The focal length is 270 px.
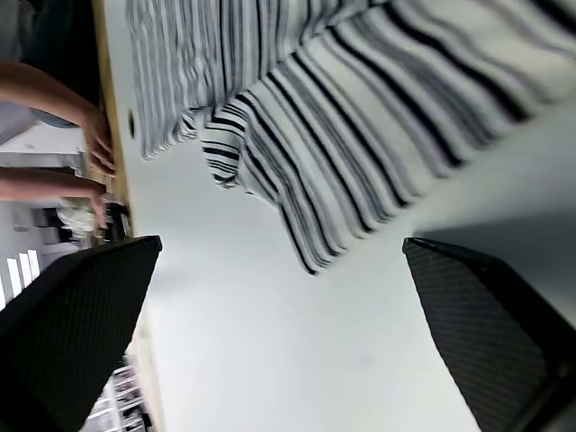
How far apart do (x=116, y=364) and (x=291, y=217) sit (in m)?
0.09

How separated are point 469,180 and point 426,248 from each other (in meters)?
0.03

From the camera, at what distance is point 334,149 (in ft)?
0.36

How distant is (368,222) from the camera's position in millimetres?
106

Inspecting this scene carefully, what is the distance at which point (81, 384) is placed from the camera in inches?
2.37

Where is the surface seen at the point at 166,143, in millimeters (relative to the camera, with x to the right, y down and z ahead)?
(-125, -88, 277)

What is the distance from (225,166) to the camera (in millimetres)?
172

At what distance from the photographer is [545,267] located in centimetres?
7.5

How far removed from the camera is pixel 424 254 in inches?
3.10

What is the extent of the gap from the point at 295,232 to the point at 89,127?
70.1 centimetres

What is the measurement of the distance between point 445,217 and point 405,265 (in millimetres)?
22

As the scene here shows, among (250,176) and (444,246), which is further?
(250,176)

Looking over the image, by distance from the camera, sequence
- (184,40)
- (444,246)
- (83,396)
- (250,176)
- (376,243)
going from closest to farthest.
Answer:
(83,396), (444,246), (376,243), (250,176), (184,40)

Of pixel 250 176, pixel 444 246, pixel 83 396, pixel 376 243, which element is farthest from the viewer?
pixel 250 176

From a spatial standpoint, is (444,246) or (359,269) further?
(359,269)

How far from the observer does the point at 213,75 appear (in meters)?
0.18

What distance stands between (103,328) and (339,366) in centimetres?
10.6

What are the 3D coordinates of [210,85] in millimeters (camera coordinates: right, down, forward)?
(-54, -99, 186)

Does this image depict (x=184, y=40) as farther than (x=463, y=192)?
Yes

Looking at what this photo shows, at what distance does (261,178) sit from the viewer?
0.15 meters

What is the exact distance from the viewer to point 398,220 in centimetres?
9.8

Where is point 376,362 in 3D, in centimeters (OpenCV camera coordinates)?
(3.8, 5.7, 11.8)

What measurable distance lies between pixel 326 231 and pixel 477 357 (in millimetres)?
71
